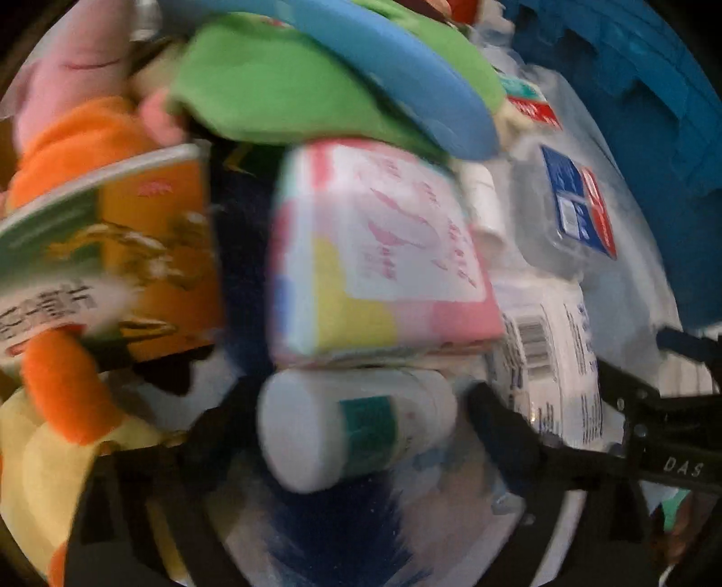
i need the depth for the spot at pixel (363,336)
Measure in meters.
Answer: around 0.067 m
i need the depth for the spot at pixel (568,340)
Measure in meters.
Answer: around 0.120 m
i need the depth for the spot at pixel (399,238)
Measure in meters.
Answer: around 0.080 m
